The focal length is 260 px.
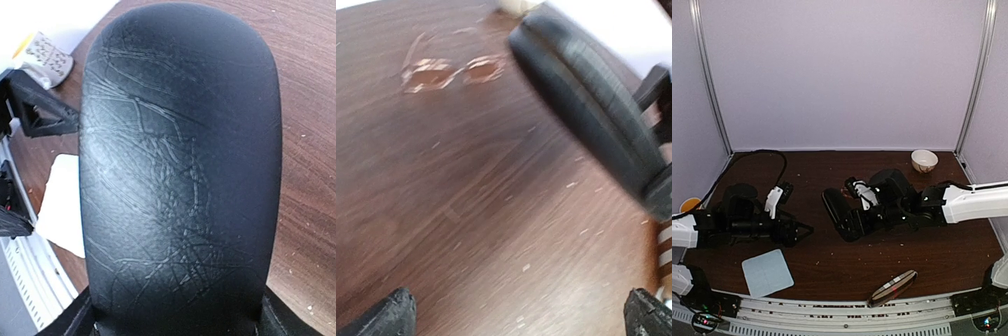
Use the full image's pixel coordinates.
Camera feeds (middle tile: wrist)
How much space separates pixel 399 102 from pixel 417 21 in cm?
22.2

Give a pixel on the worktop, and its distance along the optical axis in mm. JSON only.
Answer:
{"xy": [457, 211], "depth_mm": 250}

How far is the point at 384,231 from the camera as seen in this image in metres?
0.215

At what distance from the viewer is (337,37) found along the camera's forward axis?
1.078ft

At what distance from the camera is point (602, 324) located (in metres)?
0.226

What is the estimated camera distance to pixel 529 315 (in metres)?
0.214

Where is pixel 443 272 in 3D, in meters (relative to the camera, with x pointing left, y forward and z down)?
(0.055, 0.214, 0.092)

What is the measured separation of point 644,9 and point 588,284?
69.3cm

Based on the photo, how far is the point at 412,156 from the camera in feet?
0.873

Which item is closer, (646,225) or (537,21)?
(537,21)

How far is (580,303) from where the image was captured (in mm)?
233

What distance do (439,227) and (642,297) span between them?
19.3 cm

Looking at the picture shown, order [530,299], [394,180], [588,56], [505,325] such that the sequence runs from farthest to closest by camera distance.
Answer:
1. [394,180]
2. [530,299]
3. [505,325]
4. [588,56]

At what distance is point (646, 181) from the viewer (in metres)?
0.123

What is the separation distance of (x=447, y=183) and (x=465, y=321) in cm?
13.7

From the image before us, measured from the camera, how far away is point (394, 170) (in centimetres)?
25.0

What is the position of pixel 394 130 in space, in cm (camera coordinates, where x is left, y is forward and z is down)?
(12.5, 27.5, -4.2)

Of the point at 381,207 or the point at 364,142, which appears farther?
the point at 364,142
